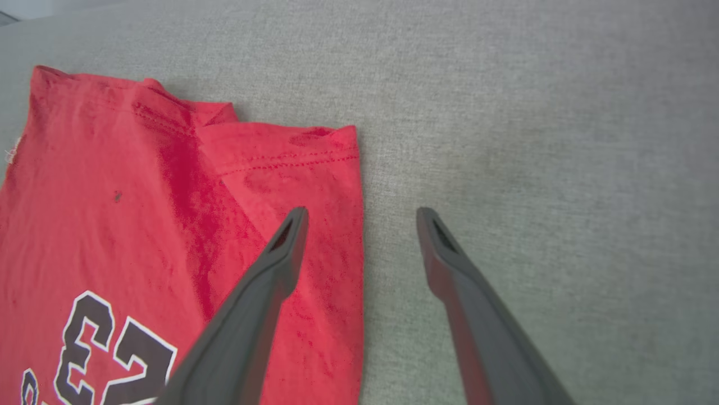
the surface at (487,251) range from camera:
12.8 cm
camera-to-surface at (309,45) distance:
17.2 cm
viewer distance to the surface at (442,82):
14.8 cm
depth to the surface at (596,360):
11.3 cm
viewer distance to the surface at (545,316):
11.9 cm
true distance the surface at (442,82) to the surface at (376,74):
3.7 cm
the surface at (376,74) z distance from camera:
15.7 cm
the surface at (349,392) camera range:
13.0 cm
